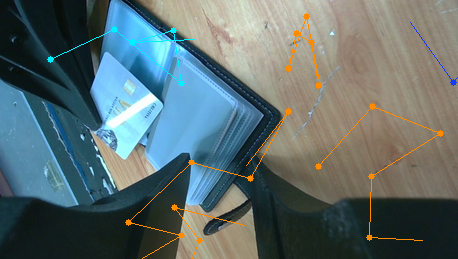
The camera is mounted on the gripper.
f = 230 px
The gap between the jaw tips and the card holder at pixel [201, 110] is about 1.3 inches.
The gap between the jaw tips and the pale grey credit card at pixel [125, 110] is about 3.4 inches.
